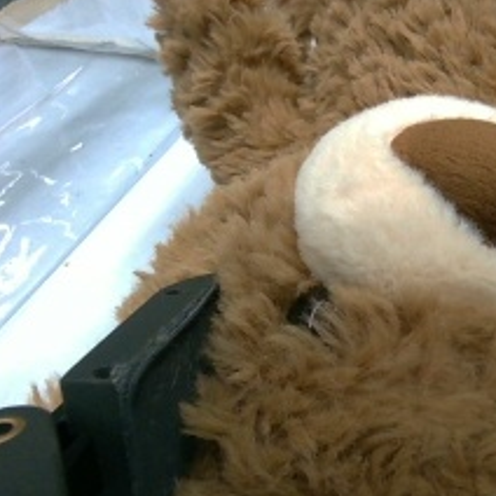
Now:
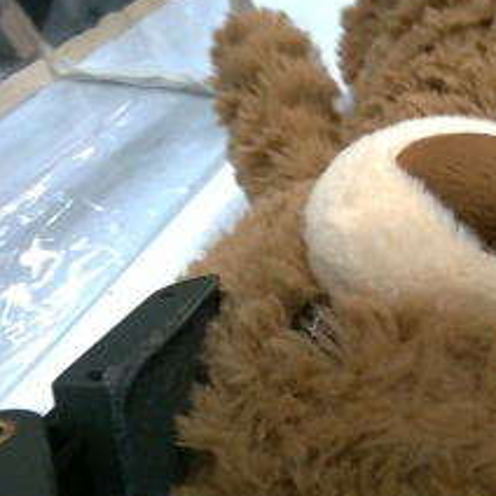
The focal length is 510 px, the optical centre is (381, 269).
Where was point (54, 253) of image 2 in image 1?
[5, 227]
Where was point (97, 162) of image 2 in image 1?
[46, 132]
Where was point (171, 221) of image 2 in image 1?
[128, 192]
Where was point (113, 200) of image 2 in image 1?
[65, 171]
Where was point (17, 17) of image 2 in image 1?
out of view
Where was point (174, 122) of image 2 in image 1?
[129, 90]
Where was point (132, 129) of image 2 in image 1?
[84, 98]
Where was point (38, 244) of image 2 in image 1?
out of view
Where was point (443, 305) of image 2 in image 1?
moved
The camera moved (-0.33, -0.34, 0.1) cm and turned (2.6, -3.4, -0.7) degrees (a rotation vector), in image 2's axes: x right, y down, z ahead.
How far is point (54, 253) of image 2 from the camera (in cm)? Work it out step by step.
Same point in image 1: (5, 227)
Lens distortion: small
Corrected for the turn = (5, 227) rotated by (-2.6, 3.4, 0.7) degrees = (51, 247)
Shift in y = 247 − 253 = -6 px, too small to triangulate
Estimated depth ≈ 25.0 cm
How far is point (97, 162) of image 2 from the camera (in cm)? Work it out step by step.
Same point in image 1: (46, 132)
Lens distortion: small
Corrected for the turn = (46, 132) rotated by (-2.6, 3.4, 0.7) degrees = (93, 157)
Shift in y = 157 − 162 = -5 px, too small to triangulate
Estimated depth ≈ 29.7 cm
